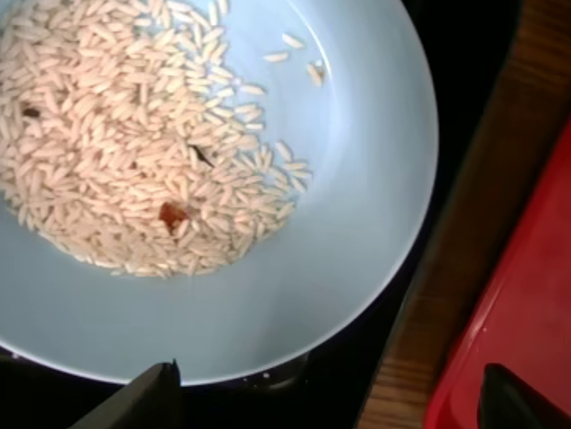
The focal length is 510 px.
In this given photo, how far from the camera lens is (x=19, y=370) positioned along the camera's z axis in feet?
0.625

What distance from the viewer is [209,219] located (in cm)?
16.0

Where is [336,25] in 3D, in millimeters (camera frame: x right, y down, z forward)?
(14, -50, 133)

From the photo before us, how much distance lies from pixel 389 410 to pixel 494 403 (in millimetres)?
138

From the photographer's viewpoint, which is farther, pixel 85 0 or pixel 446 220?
pixel 446 220

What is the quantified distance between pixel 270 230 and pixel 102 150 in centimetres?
5.4

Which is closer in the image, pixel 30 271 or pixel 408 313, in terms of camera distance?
pixel 30 271

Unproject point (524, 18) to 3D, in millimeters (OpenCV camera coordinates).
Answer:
(69, -57, 141)

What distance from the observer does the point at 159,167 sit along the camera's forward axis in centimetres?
15.3

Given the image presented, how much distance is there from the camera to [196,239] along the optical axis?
162mm

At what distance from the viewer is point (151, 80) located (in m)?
0.144

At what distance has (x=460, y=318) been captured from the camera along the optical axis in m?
0.190

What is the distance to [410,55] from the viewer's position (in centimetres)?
11.8

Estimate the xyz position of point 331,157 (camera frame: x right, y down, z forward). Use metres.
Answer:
(0.014, -0.017, 0.153)

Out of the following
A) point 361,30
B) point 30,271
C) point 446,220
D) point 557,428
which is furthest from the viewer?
point 446,220

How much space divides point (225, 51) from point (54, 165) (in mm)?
59

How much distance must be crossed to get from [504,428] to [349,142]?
90 millimetres

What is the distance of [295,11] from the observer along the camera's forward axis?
5.37 inches

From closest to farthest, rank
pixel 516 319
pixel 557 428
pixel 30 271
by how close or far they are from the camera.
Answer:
pixel 557 428 → pixel 30 271 → pixel 516 319

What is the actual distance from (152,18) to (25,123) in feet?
0.153

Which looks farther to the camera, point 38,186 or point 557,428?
point 38,186

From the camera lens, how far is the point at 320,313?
0.147 metres

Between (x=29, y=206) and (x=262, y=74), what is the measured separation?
7.9cm
